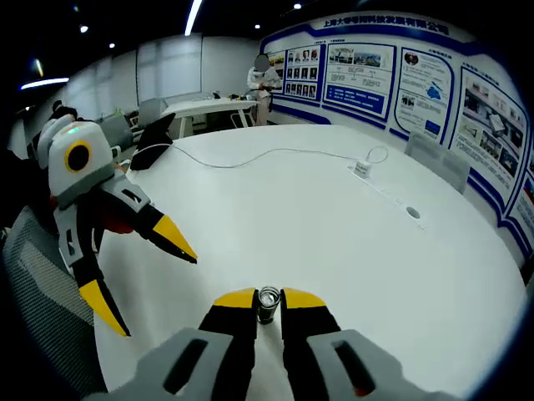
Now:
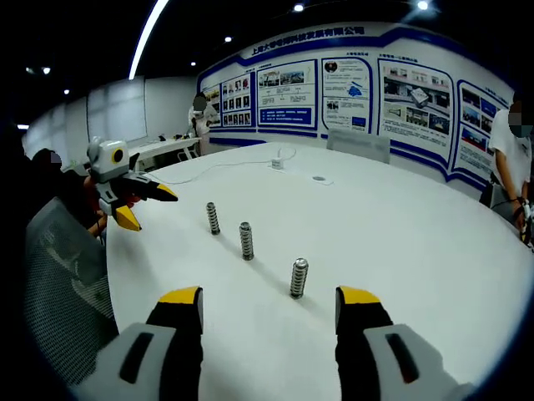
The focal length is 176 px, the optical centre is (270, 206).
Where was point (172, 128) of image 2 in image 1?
[228, 86]
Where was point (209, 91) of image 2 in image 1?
[273, 56]
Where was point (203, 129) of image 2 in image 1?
[262, 93]
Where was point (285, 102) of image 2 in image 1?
[357, 83]
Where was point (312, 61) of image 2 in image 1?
[391, 47]
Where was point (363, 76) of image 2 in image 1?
[444, 79]
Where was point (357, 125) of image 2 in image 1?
[430, 131]
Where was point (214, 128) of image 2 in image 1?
[274, 94]
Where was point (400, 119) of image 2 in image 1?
[474, 141]
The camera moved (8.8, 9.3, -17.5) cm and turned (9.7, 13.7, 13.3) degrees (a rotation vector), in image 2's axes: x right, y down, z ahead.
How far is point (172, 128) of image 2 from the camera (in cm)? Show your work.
Same point in image 1: (228, 86)
Lens distortion: too large to triangulate
Depth: about 385.1 cm
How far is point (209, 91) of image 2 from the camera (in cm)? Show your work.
Same point in image 1: (273, 56)
Lens distortion: too large to triangulate
Depth: about 350.5 cm
